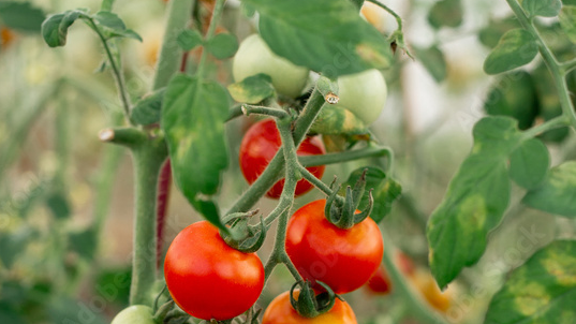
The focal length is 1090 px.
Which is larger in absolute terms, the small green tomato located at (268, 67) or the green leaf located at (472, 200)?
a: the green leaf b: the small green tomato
a: the green leaf

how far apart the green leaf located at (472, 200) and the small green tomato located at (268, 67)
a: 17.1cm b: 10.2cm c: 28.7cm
b: 10.2cm

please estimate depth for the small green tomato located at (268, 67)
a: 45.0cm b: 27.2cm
a: 45.0cm

